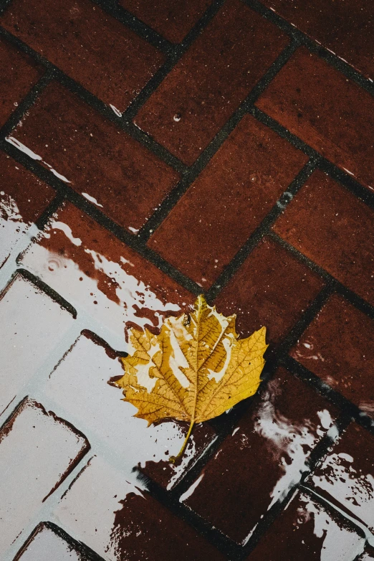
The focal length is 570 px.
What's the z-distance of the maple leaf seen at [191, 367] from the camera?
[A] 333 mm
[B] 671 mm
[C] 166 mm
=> B
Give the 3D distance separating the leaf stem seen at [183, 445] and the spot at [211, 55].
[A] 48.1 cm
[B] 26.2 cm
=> A
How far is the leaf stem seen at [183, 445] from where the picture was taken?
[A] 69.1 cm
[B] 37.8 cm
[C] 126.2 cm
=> A
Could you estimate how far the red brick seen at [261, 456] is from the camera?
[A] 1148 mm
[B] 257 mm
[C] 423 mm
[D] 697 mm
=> D
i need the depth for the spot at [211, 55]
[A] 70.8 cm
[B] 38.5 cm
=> A
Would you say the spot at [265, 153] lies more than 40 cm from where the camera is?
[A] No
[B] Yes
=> B
